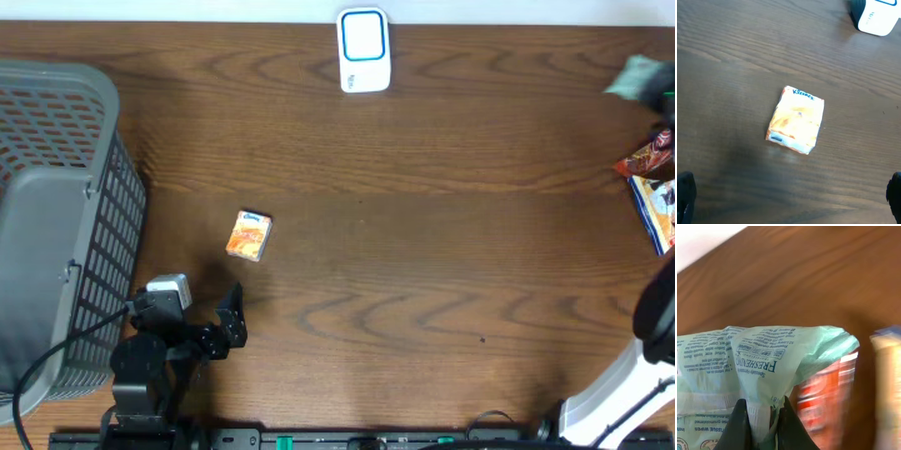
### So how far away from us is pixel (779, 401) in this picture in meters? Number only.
0.084

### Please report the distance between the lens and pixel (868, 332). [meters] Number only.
0.287

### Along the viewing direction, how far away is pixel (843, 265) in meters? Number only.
0.321

